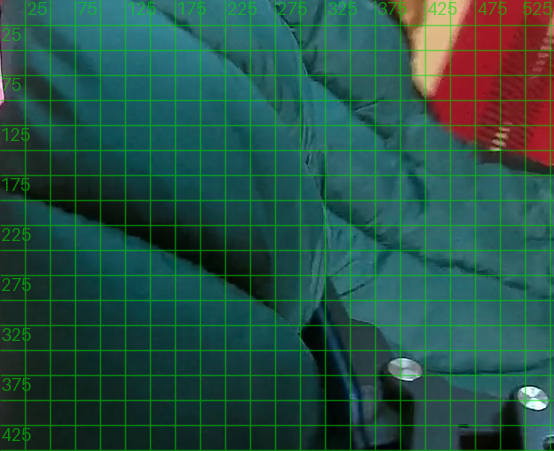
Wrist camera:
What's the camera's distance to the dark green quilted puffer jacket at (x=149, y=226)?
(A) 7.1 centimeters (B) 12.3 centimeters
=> (A) 7.1 centimeters
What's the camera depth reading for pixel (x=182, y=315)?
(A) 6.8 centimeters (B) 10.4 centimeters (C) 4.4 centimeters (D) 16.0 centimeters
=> (A) 6.8 centimeters
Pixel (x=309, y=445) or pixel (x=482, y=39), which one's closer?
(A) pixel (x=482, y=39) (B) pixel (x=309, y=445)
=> (B) pixel (x=309, y=445)
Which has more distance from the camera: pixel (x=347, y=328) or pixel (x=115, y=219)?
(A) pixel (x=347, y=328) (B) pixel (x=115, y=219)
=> (A) pixel (x=347, y=328)
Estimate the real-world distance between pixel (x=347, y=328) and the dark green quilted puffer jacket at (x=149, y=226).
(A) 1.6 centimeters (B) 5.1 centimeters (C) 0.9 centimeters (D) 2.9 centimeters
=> (B) 5.1 centimeters
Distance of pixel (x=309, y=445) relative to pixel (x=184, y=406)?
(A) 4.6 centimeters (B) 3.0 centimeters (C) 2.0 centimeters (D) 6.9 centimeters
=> (B) 3.0 centimeters
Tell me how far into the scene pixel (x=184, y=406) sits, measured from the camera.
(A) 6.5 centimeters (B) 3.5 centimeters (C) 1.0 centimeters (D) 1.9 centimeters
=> (A) 6.5 centimeters
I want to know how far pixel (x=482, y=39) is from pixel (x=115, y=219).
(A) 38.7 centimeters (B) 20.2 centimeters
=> (A) 38.7 centimeters
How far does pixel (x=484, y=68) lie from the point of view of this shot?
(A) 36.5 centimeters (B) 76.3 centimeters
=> (A) 36.5 centimeters
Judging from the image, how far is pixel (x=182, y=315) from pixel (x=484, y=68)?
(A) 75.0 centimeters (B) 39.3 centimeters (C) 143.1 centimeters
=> (B) 39.3 centimeters
